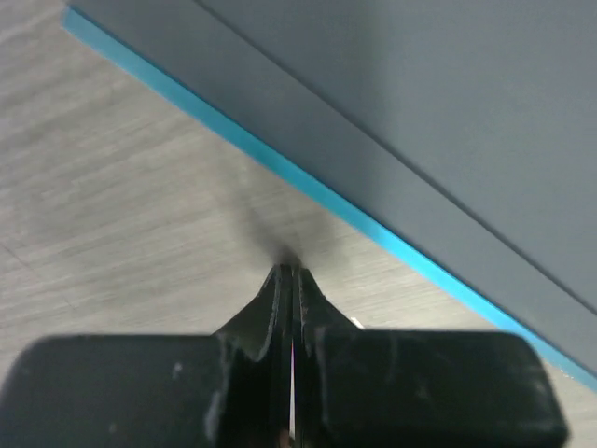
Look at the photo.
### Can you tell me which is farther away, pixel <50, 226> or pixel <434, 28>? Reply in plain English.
Of pixel <50, 226> and pixel <434, 28>, the camera is farther from pixel <50, 226>.

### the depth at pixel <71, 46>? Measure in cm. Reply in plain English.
Seen from the camera, pixel <71, 46> lies at a depth of 11.2 cm.

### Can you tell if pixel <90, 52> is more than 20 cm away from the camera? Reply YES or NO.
NO.

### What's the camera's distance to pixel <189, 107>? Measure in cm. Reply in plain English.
Looking through the camera, pixel <189, 107> is about 12.1 cm away.

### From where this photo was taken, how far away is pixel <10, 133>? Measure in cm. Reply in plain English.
Pixel <10, 133> sits 12.7 cm from the camera.

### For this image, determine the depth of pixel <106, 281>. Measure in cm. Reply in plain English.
From the lens, pixel <106, 281> is about 16.1 cm away.

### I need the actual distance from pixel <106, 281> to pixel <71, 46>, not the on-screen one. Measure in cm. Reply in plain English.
The distance from pixel <106, 281> to pixel <71, 46> is 9.5 cm.

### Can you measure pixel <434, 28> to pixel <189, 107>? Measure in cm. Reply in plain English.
Measured point to point, pixel <434, 28> and pixel <189, 107> are 8.0 cm apart.

